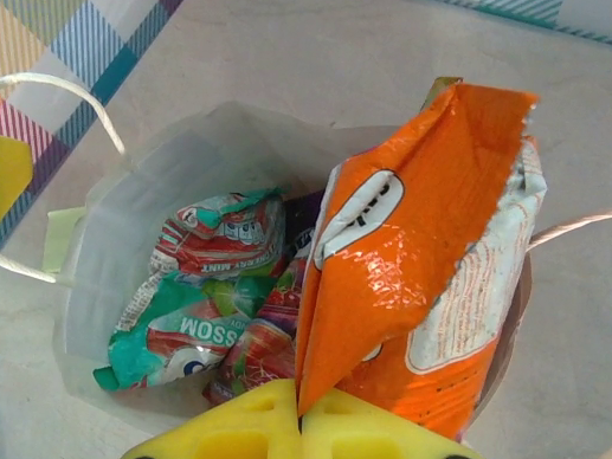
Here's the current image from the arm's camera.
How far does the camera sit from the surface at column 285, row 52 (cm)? 59.1 centimetres.
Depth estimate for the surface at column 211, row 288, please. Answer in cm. 26.4 centimetres.
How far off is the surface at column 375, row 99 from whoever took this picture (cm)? 53.3 centimetres.
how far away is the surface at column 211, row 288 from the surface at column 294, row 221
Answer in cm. 7.0 centimetres.
